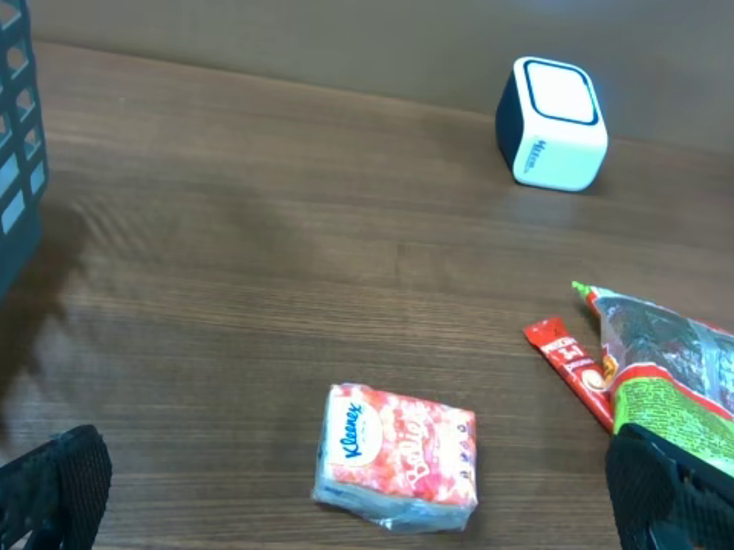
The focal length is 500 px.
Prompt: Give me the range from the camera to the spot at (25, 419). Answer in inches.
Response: 9.0 in

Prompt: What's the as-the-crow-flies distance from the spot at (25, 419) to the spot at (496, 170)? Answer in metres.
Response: 0.439 m

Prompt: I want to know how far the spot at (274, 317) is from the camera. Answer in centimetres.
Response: 30.6 cm

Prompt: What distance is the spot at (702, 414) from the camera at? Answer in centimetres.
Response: 26.6 cm

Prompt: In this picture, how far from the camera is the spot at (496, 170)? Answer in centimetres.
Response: 50.7 cm

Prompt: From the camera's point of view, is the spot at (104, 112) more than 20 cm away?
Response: Yes

